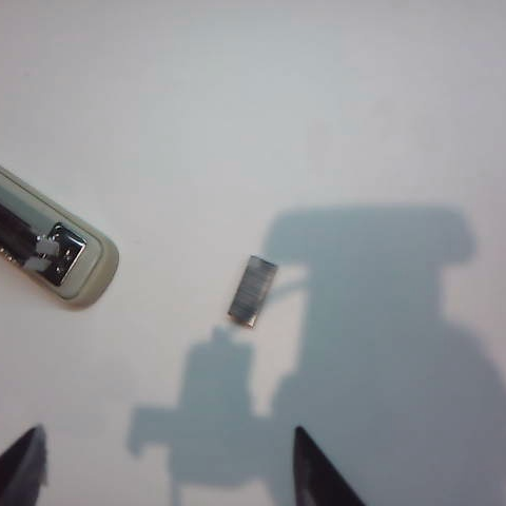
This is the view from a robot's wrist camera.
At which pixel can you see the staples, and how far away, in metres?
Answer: (251, 292), 0.217 meters
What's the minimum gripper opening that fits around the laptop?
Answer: laptop not found
